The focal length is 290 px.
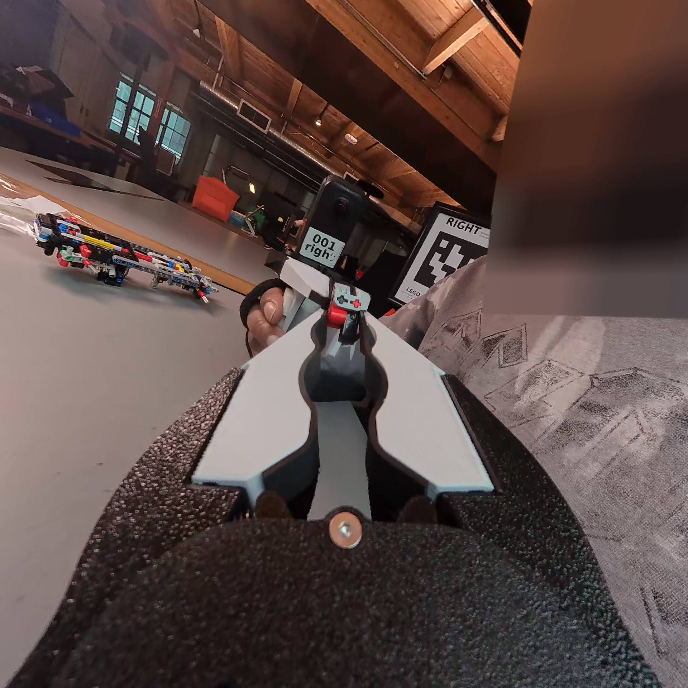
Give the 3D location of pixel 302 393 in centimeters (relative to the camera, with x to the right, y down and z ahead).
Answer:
(-1.3, 1.5, 8.7)

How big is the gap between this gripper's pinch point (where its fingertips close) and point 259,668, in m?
0.13

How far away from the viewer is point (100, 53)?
11.964ft

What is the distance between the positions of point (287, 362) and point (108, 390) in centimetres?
22.1

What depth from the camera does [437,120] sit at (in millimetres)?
3606

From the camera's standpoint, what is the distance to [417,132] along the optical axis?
378.0 cm

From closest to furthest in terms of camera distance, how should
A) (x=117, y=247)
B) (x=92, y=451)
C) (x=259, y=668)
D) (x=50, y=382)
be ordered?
(x=259, y=668) < (x=92, y=451) < (x=50, y=382) < (x=117, y=247)

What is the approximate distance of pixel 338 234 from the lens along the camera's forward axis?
288 mm

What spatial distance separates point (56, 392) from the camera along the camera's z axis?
0.21 meters

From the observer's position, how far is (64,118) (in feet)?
8.76

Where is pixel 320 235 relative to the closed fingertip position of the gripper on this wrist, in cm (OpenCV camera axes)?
(-2.3, -9.4, 13.4)

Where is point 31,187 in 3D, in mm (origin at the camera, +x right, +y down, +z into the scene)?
(-557, -278, 515)

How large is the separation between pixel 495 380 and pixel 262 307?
0.651 feet

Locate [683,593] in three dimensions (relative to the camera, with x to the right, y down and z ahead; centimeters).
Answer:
(15.3, 11.2, 13.0)

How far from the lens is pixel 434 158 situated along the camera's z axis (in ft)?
13.14

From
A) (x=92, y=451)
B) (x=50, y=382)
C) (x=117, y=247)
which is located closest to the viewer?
(x=92, y=451)

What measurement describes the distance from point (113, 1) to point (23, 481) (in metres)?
6.29

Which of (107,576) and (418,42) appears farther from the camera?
(418,42)

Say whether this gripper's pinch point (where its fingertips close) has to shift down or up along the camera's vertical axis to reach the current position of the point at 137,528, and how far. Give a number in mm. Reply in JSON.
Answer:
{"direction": "down", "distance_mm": 50}

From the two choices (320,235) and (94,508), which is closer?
(94,508)

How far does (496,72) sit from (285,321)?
15.015ft

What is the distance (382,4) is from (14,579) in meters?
4.72

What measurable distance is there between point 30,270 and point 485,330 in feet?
1.67

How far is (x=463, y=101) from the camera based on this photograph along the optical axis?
3628mm

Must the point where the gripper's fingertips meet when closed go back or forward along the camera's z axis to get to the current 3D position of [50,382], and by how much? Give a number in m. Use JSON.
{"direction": "forward", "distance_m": 0.061}

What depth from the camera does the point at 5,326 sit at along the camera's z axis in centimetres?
24.2

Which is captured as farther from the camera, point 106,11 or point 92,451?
point 106,11
